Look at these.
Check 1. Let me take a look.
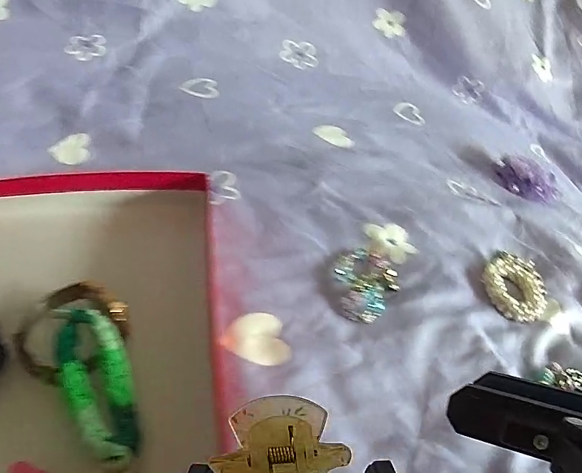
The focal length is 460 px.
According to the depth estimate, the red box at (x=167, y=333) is 24.0 cm from the camera.
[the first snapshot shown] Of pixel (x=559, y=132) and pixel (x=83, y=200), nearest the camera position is pixel (x=83, y=200).
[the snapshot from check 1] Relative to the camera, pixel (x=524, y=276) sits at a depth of 35.0 cm.
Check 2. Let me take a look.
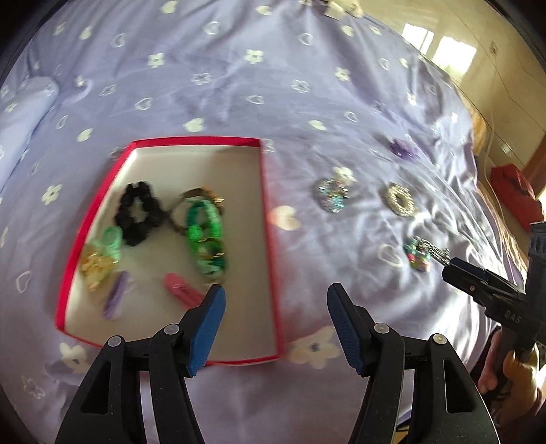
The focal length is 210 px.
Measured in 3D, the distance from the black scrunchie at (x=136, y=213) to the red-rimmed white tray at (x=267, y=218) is 15.8 cm.
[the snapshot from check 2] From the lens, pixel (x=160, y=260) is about 18.8 cm away.
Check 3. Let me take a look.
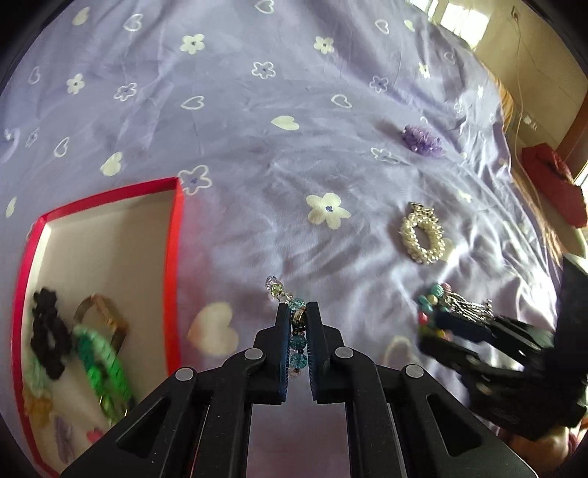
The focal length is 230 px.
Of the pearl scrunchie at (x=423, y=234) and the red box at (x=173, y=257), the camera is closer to the red box.
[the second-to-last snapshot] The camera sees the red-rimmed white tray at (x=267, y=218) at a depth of 20.6 cm.
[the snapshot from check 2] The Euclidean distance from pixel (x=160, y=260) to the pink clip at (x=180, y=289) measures 4.7 cm.
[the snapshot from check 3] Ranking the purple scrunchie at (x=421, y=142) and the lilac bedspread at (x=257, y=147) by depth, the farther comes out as the purple scrunchie.
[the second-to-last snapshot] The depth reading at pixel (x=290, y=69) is 41.2 cm.
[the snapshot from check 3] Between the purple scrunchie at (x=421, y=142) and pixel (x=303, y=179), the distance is 24.3 cm.
